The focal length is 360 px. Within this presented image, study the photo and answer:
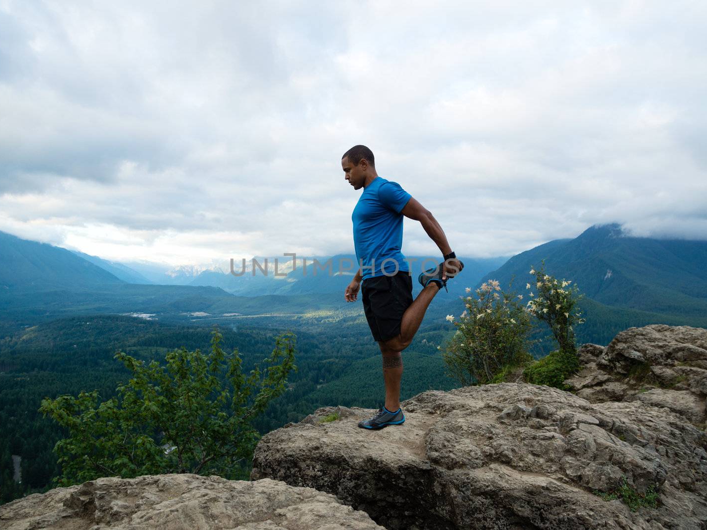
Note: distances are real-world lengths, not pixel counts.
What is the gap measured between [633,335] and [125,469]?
12281mm

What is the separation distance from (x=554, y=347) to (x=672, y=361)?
12.3m

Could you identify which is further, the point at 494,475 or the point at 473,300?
the point at 473,300

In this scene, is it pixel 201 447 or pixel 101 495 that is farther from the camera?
pixel 201 447

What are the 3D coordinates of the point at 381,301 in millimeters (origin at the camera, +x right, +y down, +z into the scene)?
(349, 454, 4555)

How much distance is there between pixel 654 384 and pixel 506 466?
16.0 ft

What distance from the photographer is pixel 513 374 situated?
44.2 ft

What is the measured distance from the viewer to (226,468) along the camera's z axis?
10344mm

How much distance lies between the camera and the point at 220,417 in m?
9.73

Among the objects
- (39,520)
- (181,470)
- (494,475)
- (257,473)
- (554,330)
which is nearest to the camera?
(39,520)

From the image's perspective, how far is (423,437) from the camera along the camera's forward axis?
4833mm

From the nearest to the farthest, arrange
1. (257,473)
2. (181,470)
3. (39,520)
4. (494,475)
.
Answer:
(39,520)
(494,475)
(257,473)
(181,470)

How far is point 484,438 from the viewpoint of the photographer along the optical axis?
4446mm

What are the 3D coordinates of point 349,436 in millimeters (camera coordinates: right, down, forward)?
(-55, 2217, 4714)

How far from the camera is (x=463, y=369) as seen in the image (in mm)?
16953

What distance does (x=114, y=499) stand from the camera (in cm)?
312

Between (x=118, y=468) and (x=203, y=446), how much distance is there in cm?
350

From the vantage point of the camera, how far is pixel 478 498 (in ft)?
12.0

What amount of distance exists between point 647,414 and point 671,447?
0.87 meters

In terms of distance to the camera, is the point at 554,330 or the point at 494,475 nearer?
the point at 494,475

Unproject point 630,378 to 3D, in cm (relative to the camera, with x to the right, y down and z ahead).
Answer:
(551, 227, 745)

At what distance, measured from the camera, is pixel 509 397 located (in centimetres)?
589

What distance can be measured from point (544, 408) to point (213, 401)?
8.40 meters
